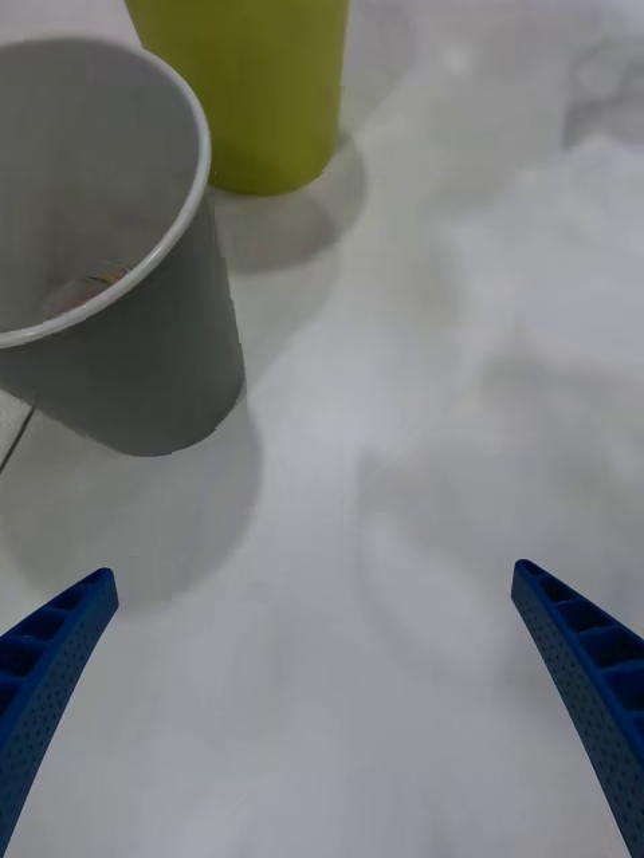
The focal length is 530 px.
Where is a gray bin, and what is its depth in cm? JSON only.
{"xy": [128, 337], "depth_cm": 26.3}
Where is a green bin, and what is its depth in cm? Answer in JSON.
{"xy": [260, 87], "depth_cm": 42.5}
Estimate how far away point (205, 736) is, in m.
0.369
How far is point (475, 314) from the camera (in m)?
0.477
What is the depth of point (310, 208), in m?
0.531
